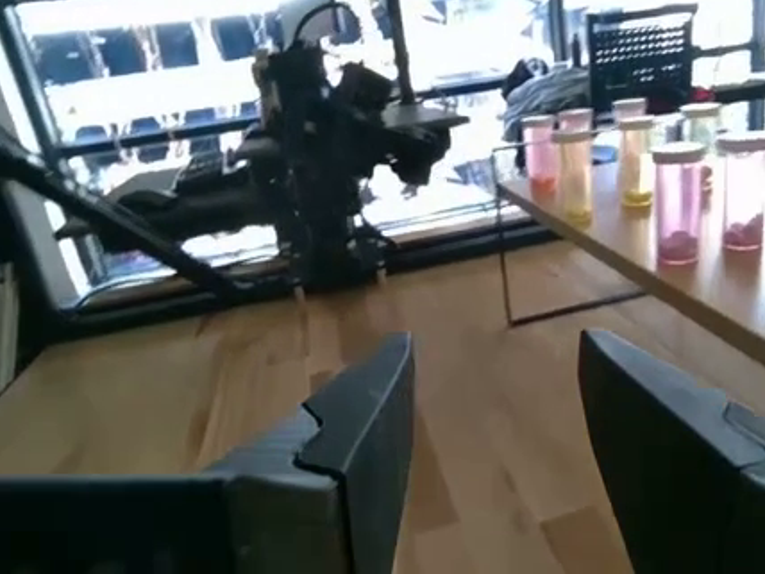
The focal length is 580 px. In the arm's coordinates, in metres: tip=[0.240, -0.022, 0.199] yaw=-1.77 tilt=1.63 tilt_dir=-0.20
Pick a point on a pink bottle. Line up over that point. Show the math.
Pink bottle: at (680, 156)
Where the gripper would land: below the picture
Error right in the picture ≈ 0.105 m
Error up in the picture ≈ 0.195 m
Picture right, in the arm's axes = (cos(yaw), sin(yaw)) = (cos(-1.77), sin(-1.77)) = (-0.198, -0.980)
Picture up, in the arm's axes = (-sin(yaw), cos(yaw)) = (0.980, -0.198)
Move = error right × picture right + error up × picture up = 0.105 × (-0.198, -0.980) + 0.195 × (0.980, -0.198) = (0.170, -0.142) m
New position = tip + move = (0.240, -0.022) + (0.170, -0.142) = (0.410, -0.164) m
Length of the move = √(0.170² + (-0.142)²) = 0.222 m
Lined up before the move (within 0.02 m)? 0.222 ≥ 0.02, so no
